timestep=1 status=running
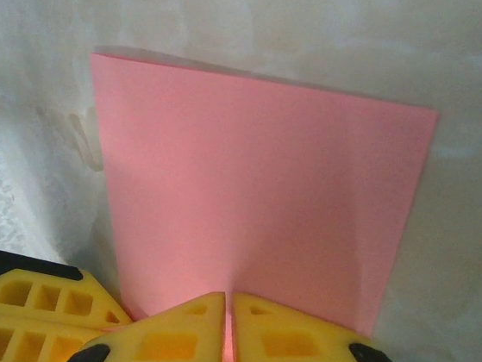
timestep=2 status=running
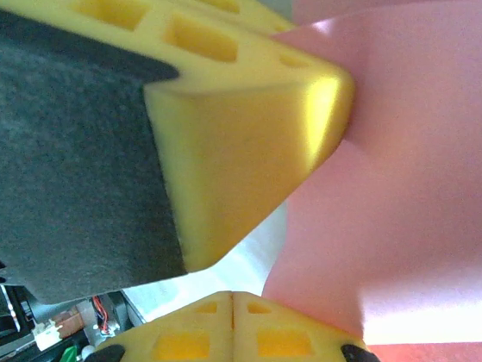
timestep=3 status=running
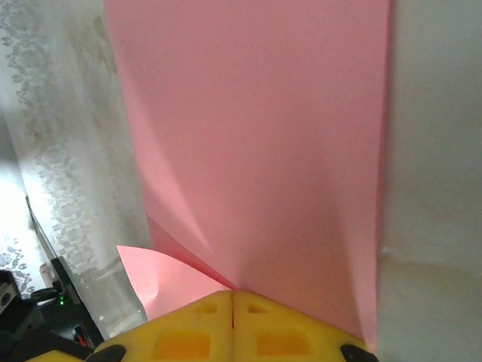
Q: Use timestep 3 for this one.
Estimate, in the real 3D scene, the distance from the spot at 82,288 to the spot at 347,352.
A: My estimate is 0.414 metres.
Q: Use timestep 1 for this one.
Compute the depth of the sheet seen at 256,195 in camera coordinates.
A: Roughly 0.077 metres.
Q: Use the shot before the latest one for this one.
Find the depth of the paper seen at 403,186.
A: Close to 0.063 metres.
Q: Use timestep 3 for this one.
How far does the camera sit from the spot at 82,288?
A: That's 0.403 metres.
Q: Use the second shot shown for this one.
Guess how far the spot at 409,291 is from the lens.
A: Somewhere near 0.069 metres.
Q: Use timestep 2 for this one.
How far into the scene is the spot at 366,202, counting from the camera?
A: That's 0.070 metres.
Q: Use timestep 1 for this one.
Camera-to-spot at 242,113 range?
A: I'd estimate 0.073 metres.
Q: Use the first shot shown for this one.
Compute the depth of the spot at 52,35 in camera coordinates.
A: About 0.121 metres.
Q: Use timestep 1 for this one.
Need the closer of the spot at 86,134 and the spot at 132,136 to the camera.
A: The spot at 132,136 is nearer.
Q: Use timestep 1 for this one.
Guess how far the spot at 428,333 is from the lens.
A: Estimated at 0.059 metres.
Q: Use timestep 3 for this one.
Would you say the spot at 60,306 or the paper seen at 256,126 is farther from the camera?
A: The spot at 60,306 is further away.
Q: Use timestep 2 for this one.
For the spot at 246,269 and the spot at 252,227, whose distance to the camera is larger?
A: The spot at 246,269, I'd say.
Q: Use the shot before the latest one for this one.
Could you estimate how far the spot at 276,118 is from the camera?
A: It's roughly 0.048 metres from the lens.
